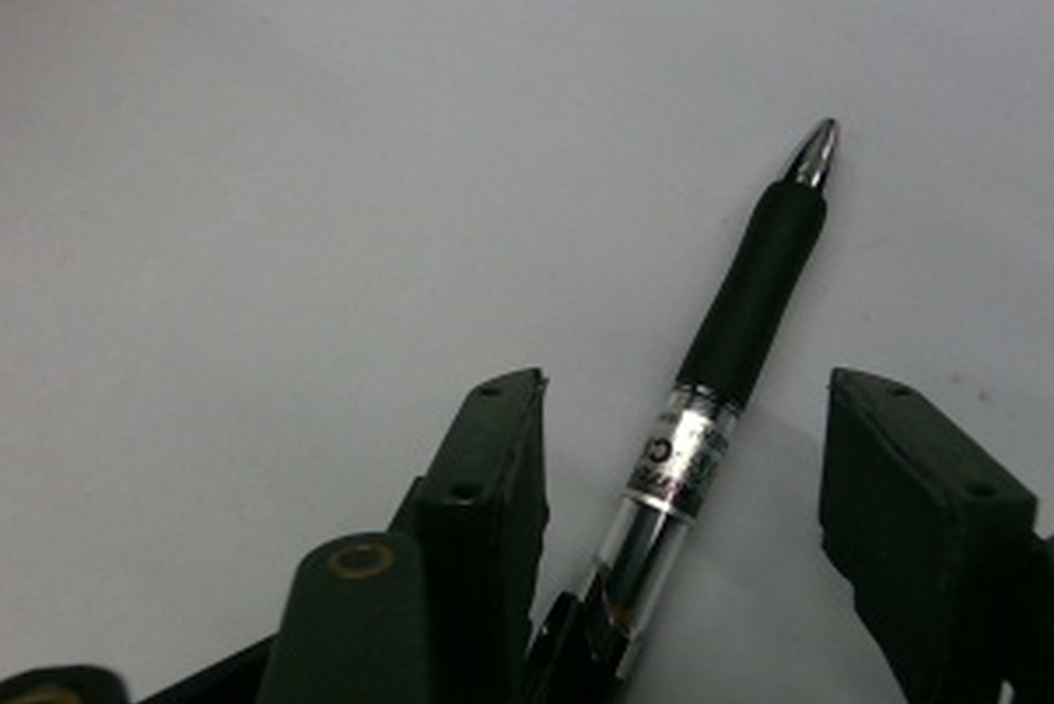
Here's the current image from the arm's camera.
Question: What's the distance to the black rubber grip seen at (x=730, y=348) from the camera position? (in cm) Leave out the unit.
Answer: 12.0

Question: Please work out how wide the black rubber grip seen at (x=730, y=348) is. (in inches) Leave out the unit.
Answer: 0.4

